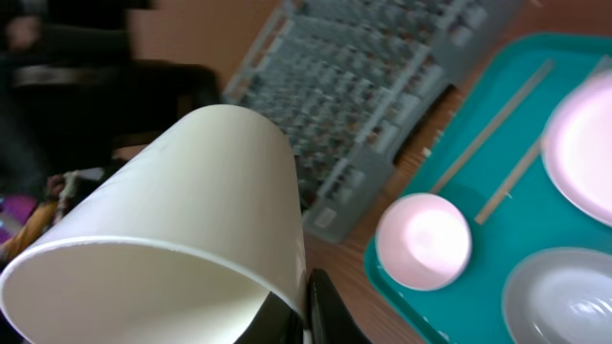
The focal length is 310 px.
The pink bowl at column 424, row 237 is approximately 117mm in width.
Of the teal tray at column 536, row 223 and the pink bowl at column 424, row 237, the camera is farther from the pink bowl.
